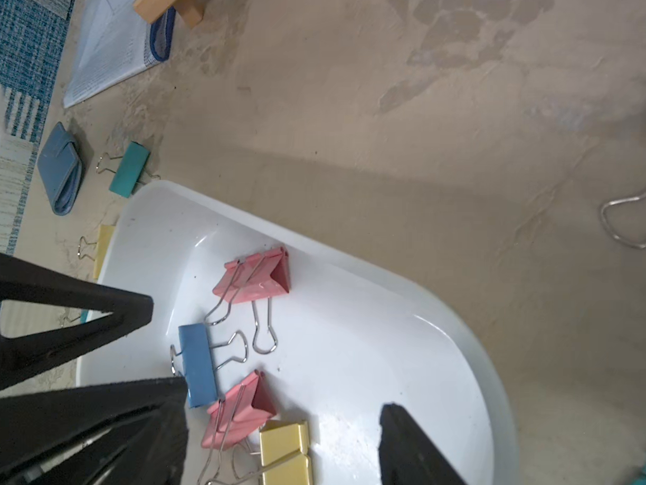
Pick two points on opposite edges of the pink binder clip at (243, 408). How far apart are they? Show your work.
Physical size ≈ 5.6 cm
Opposite edges: (201, 442), (267, 390)
Size in pixels = √((267 − 201)² + (442 − 390)²) = 84 px
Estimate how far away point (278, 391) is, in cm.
22.3
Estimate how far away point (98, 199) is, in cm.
41.2
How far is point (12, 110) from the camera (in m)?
0.583
